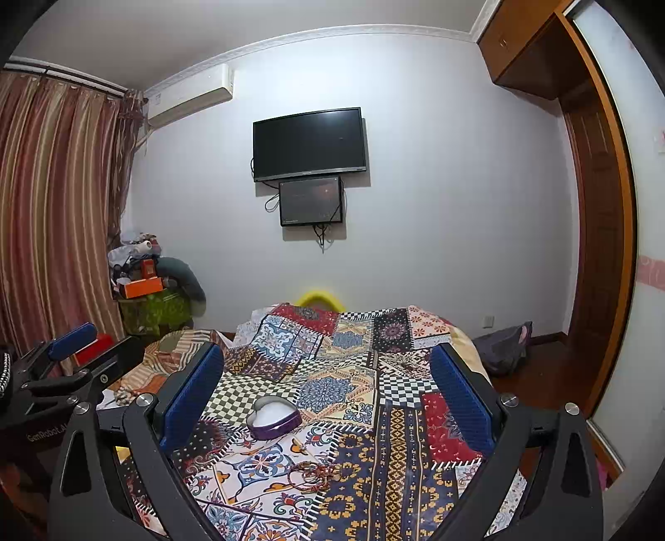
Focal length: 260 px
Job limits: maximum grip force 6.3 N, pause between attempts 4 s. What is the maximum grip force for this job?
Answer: 6.3 N
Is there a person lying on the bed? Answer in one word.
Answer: No
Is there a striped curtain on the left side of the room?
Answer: Yes, a striped curtain hangs on the left.
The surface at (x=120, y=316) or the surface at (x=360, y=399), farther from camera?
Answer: the surface at (x=120, y=316)
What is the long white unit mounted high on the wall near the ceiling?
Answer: An air conditioner
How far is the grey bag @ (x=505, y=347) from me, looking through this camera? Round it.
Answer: about 4 feet
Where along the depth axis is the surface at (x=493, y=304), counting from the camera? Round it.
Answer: about 5 feet
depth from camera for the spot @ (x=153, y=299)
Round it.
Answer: about 5 feet
